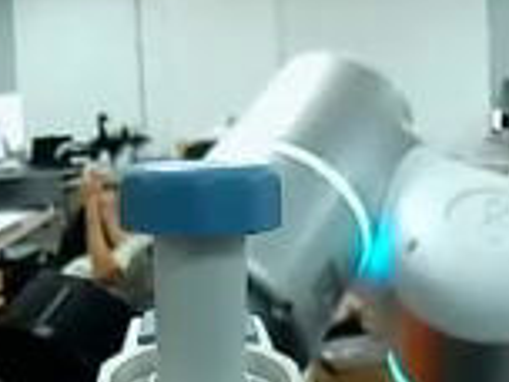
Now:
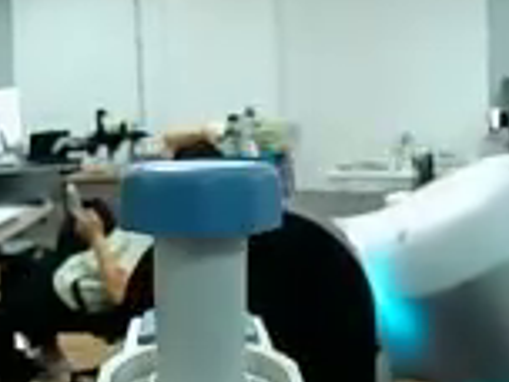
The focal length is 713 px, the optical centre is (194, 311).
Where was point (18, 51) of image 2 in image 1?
[20, 57]
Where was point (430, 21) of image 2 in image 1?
[430, 23]
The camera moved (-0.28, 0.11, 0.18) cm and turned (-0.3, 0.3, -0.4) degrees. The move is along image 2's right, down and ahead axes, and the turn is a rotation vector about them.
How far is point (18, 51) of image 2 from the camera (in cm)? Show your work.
Same point in image 1: (20, 57)
Lens distortion: too large to triangulate
Depth ~ 540.0 cm
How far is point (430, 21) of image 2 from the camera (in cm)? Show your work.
Same point in image 1: (430, 23)
Lens distortion: too large to triangulate
Depth ~ 474.5 cm
